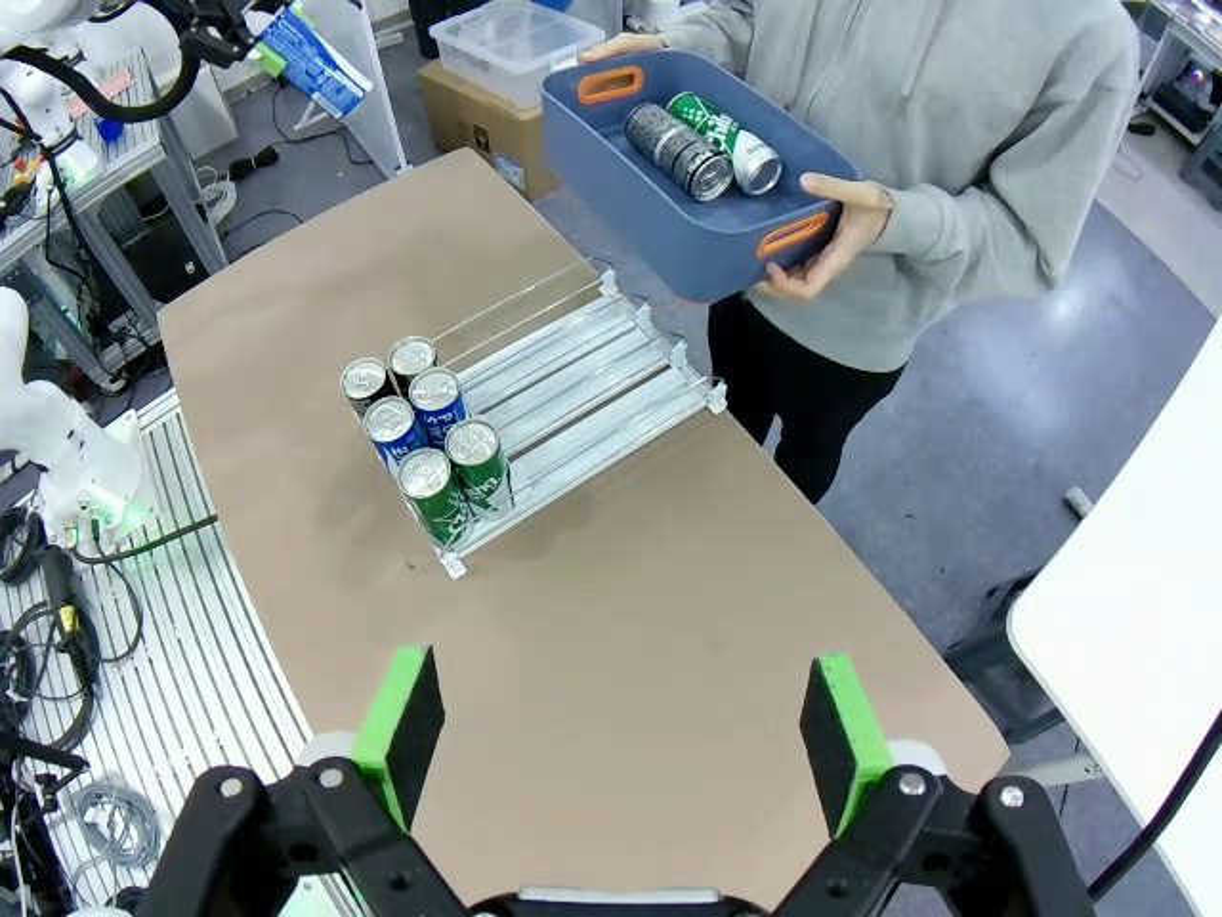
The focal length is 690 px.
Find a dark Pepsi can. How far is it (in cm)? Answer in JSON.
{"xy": [392, 428], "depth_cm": 64.6}
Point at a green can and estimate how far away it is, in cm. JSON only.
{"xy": [757, 163], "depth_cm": 59.7}
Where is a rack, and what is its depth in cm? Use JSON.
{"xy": [596, 383], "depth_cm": 83.0}
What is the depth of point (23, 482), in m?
1.66
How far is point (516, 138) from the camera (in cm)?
201.5
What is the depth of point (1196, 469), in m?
0.78
